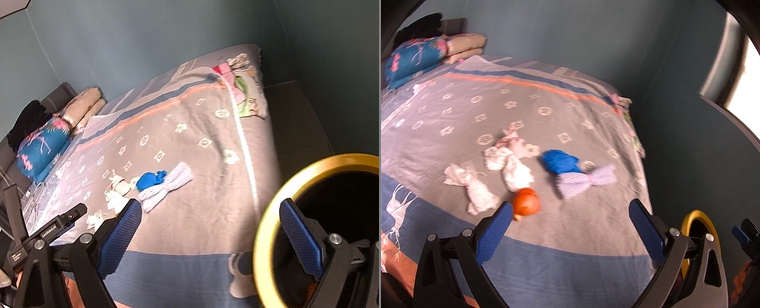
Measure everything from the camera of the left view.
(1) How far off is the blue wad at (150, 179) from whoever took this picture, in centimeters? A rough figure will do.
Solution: Approximately 49cm.
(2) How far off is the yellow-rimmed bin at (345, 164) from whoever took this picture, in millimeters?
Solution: Approximately 204mm.
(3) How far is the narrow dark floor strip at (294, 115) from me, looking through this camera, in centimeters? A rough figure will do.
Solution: Approximately 113cm.
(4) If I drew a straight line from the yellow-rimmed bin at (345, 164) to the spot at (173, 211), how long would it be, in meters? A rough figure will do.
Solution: Approximately 0.35m.
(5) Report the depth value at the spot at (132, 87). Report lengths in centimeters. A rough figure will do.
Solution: Approximately 194cm.
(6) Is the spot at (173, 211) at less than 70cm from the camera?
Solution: Yes.
